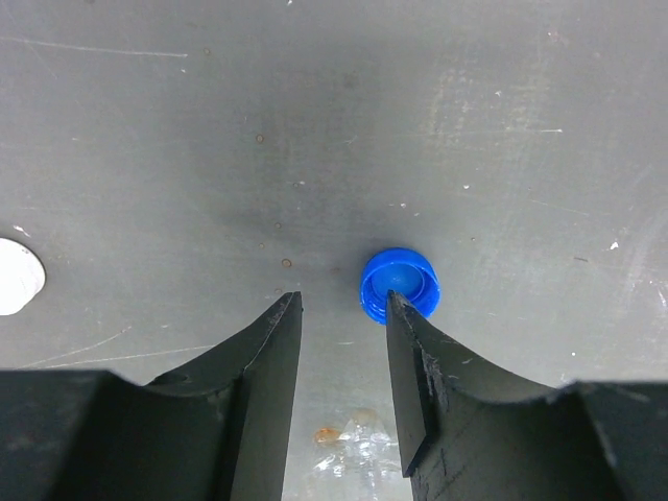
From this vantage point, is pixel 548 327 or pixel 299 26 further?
pixel 548 327

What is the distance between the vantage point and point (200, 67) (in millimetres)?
134

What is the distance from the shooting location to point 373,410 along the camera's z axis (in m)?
0.208

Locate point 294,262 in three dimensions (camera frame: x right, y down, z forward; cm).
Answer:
(-1.8, 0.5, 16.8)

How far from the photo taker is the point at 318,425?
0.216 metres

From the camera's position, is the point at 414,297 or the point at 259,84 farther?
the point at 414,297

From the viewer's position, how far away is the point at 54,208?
0.533 ft

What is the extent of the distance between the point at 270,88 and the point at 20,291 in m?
0.136

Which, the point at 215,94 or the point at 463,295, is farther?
the point at 463,295

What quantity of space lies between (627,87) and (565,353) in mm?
113

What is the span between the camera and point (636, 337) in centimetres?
17.6

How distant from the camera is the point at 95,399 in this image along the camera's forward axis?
34 millimetres

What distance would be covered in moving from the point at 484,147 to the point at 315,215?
66 mm

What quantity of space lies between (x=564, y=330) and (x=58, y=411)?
0.189m

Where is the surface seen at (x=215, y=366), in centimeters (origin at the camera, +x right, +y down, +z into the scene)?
(-2.5, 2.3, 8.1)

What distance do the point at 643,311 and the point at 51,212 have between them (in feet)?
0.812

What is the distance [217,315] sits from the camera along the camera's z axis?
7.24 inches

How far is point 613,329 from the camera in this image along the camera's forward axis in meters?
0.174

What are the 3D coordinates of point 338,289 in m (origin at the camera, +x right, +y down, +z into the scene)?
(0.000, 0.016, 0.173)

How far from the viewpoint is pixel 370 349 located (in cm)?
18.8
